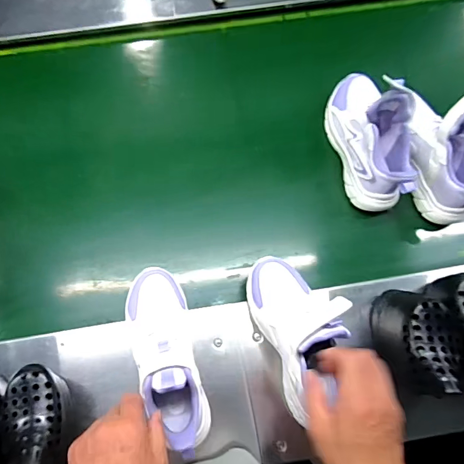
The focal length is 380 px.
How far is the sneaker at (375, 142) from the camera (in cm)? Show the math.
Edges: (364, 74), (370, 212)
Physical size across the line of sight ≈ 23.3 cm
Size in the image = √((370 − 364)² + (212 − 74)²) = 138 px
Depth = focal length × physical size / size in the image = 380 × 23.3 / 138 = 64.2 cm
